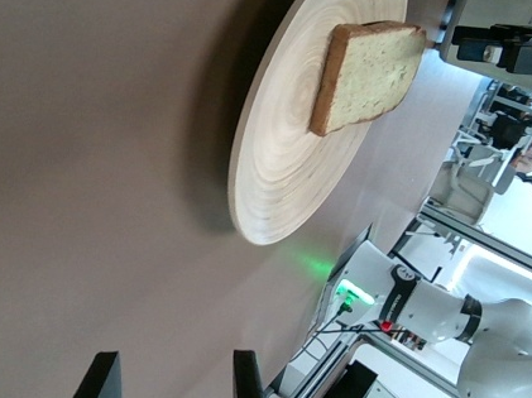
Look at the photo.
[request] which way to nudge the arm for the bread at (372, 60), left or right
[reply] right
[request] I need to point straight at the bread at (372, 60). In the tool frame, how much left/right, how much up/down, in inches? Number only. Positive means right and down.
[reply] [6.6, -6.4]
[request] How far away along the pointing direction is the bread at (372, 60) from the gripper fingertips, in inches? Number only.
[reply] 12.6
